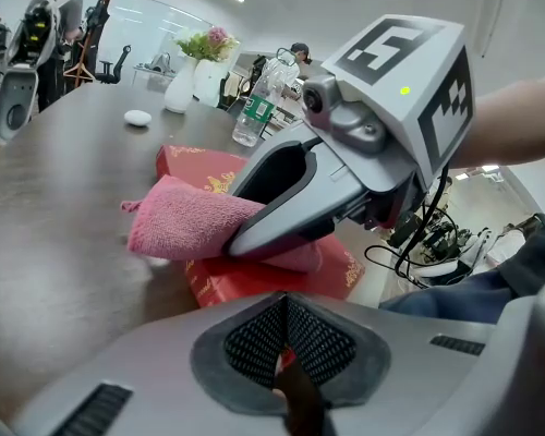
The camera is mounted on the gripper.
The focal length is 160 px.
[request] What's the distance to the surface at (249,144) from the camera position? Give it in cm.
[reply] It's about 52.8cm away.
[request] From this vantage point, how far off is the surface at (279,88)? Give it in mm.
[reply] Roughly 427mm.
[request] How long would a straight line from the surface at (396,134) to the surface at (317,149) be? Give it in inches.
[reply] My estimate is 2.2in.
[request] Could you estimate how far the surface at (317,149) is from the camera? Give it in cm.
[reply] Approximately 11.3cm.
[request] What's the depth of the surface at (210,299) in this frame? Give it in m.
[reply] 0.098m, roughly.
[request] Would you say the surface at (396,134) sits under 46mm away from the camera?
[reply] no
